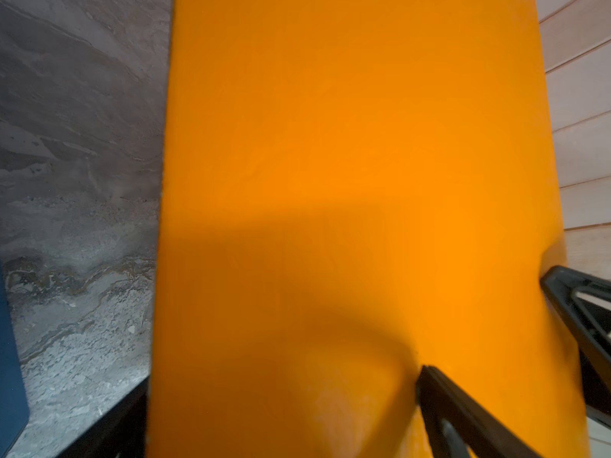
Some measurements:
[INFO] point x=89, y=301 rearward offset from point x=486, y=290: 9 centimeters.
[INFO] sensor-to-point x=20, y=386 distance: 16 centimeters.
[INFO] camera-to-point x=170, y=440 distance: 5 centimeters.
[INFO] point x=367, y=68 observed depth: 8 centimeters.
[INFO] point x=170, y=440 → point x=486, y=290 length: 12 centimeters.
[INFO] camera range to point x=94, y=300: 20 centimeters.
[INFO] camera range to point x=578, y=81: 32 centimeters.
